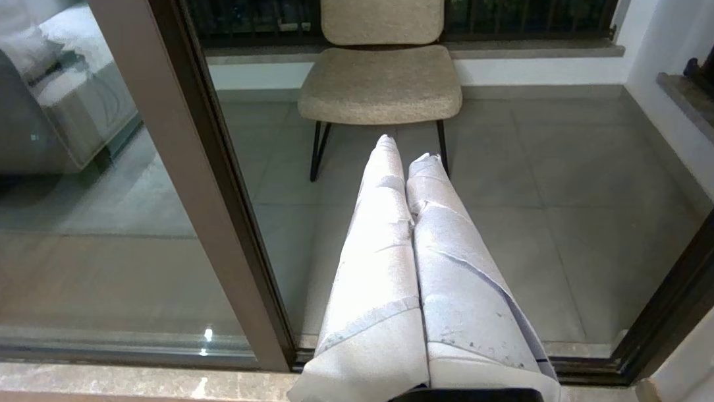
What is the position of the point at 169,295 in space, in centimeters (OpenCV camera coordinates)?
(-44.1, 22.4, 101.4)

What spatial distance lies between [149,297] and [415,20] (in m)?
1.46

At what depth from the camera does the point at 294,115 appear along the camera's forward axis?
2.16m

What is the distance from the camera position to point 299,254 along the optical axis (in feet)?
5.12

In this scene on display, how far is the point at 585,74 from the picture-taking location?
199.9 cm

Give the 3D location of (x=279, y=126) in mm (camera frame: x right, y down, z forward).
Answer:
(-375, -363, 2107)

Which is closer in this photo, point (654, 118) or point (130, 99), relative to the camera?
point (130, 99)

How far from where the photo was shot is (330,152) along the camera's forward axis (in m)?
1.95

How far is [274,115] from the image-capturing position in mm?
2172

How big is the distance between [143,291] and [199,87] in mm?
604

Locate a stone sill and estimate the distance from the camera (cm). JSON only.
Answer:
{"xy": [109, 382], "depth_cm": 117.3}

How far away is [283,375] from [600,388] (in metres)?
0.84

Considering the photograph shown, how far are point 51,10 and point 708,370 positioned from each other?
1220 millimetres

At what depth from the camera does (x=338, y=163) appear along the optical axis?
1.89m

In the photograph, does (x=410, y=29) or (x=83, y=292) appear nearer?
(x=83, y=292)

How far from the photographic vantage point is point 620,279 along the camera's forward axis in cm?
135.3

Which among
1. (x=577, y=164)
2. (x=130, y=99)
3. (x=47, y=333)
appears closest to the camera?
(x=130, y=99)

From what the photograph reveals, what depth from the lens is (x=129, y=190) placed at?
76.8cm
